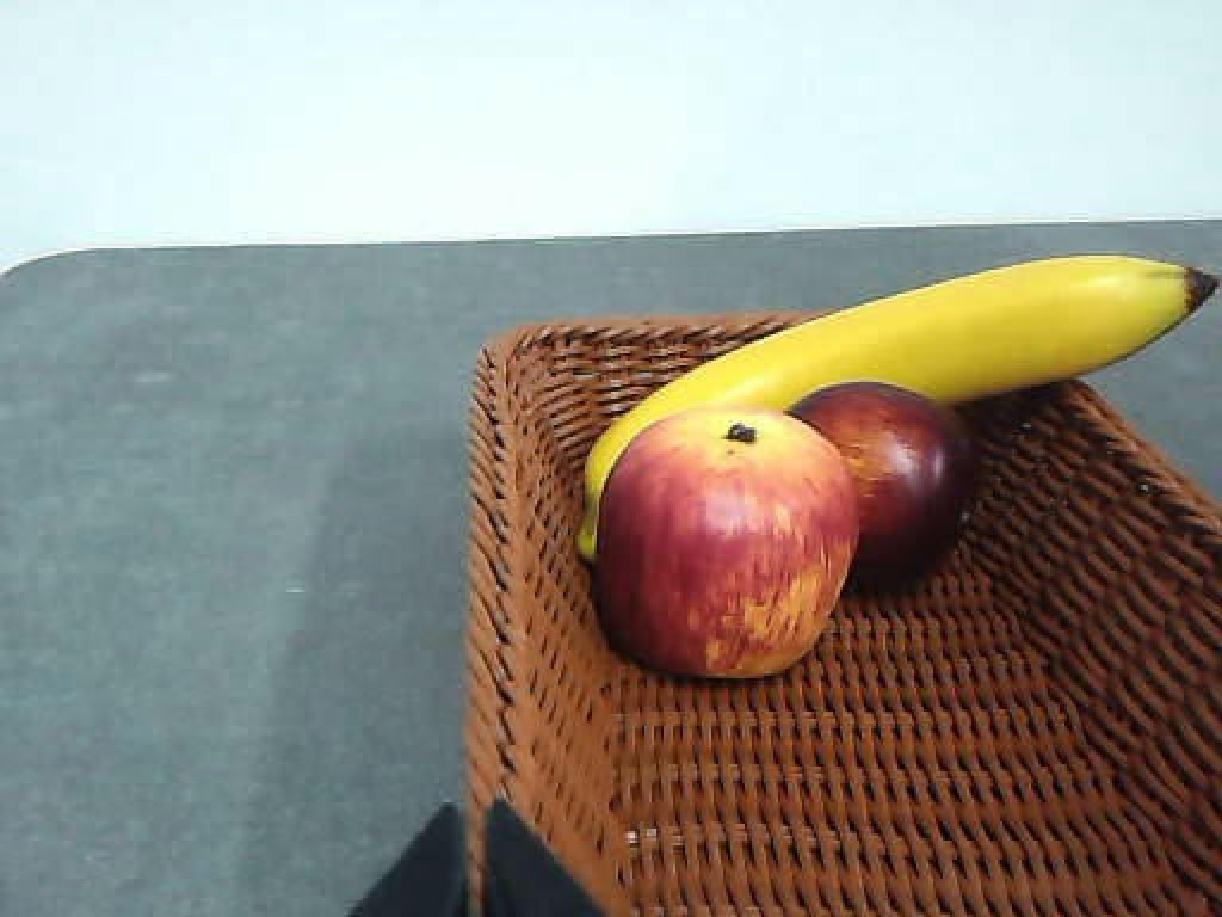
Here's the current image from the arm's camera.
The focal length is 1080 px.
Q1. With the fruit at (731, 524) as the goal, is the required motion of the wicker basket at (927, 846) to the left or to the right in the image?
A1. left

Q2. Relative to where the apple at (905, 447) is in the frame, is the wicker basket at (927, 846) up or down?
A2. down

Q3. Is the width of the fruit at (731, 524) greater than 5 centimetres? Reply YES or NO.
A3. YES

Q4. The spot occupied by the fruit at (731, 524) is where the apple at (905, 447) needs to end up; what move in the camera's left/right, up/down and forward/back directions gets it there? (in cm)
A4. 6.2 centimetres to the left / 2.5 centimetres down / 4.7 centimetres back

